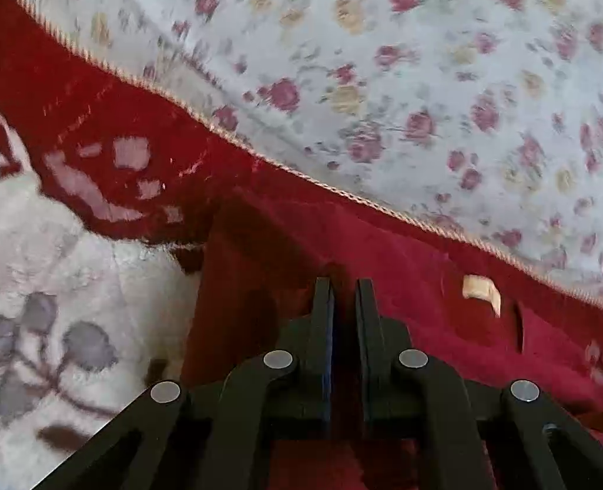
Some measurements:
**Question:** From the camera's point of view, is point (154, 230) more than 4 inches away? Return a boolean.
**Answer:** True

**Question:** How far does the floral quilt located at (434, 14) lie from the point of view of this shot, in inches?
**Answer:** About 8.8 inches.

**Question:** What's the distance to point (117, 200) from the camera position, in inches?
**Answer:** About 7.8 inches.

